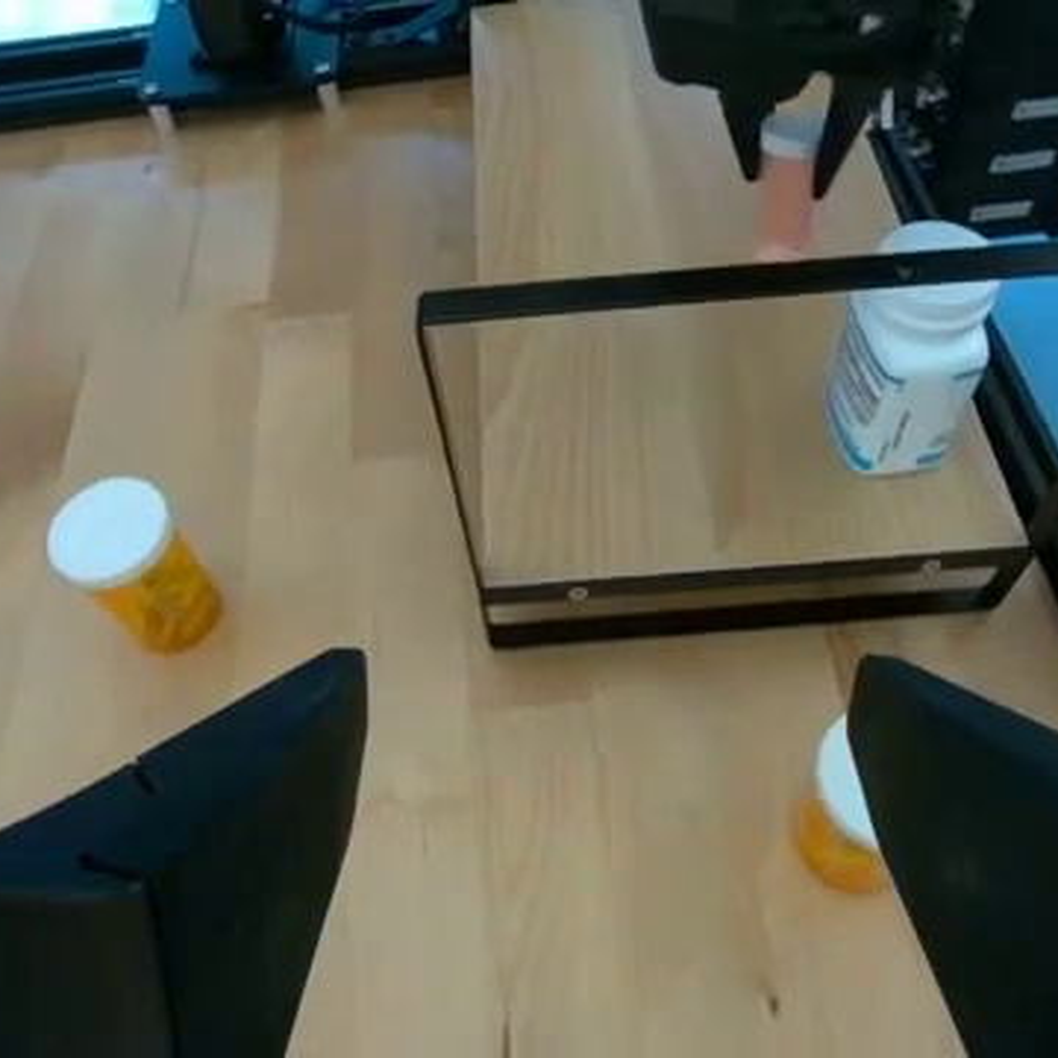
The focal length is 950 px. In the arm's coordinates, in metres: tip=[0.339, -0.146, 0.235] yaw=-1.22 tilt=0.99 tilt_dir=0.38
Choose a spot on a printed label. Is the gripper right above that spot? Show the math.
Printed label: pixel (915, 354)
Spot straight below the gripper: (596, 1051)
Gap right in the image ≈ 0.111 m
Gap up in the image ≈ 0.185 m
Image right, in the arm's axes = (cos(yaw), sin(yaw)) = (cos(-1.22), sin(-1.22)) = (0.344, -0.939)
Image up, in the arm's axes = (-sin(yaw), cos(yaw)) = (0.939, 0.344)
Move = gap right × image right + gap up × image up = 0.111 × (0.344, -0.939) + 0.185 × (0.939, 0.344) = (0.212, -0.041) m
New position = tip + move = (0.339, -0.146) + (0.212, -0.041) = (0.551, -0.187) m
Distance to move = √(0.212² + (-0.041)²) = 0.216 m
Lined up (within 0.02 m)? 0.216 ≥ 0.02, so no
